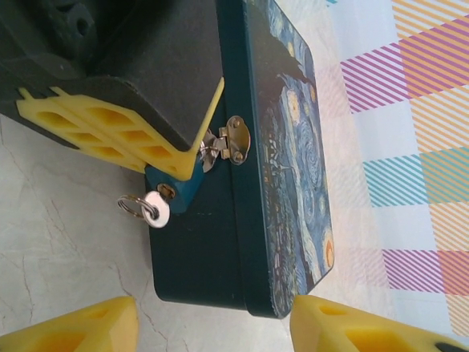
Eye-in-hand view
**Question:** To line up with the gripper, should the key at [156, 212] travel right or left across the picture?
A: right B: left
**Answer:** A

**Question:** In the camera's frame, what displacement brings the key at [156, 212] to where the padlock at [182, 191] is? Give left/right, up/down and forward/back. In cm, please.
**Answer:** Right: 1.0cm, up: 0.8cm, forward: 0.5cm

